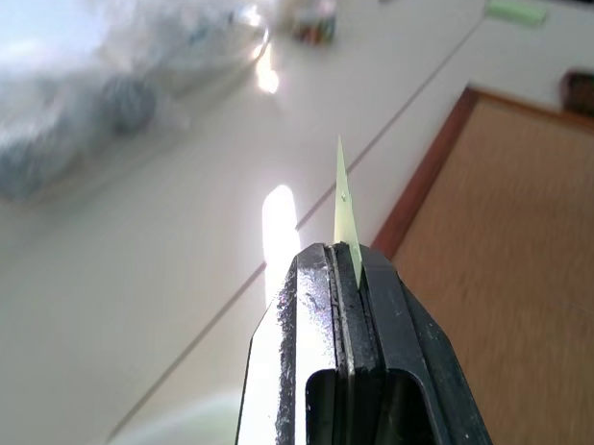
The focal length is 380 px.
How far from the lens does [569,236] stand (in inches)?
11.31

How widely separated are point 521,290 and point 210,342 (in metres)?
0.214

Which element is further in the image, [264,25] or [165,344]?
[264,25]

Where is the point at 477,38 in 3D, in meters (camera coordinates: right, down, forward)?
(0.235, -0.240, 0.491)

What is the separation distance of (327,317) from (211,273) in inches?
8.71

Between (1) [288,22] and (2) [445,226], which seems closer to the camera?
(2) [445,226]

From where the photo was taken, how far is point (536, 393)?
215 millimetres

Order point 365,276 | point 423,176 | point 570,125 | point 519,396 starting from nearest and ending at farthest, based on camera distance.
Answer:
point 365,276 → point 519,396 → point 423,176 → point 570,125

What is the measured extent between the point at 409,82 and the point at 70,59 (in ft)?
1.127

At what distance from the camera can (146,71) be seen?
375 mm

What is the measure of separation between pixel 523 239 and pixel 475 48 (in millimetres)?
303

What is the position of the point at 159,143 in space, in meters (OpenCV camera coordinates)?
(-0.134, -0.076, 0.368)

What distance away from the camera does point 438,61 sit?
1.499 ft

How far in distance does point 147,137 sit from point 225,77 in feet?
0.416

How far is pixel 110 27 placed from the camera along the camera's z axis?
375 millimetres

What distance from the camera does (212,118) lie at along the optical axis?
392mm

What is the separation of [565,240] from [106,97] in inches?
15.88

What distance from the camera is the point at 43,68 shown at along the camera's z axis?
325 mm

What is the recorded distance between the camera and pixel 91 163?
34.2 centimetres

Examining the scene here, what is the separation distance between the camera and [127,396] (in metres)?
0.223

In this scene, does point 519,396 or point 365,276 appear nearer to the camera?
point 365,276

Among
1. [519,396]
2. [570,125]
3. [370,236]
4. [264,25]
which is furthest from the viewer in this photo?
[264,25]

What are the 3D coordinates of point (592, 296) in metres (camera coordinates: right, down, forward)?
(0.202, 0.051, 0.254)
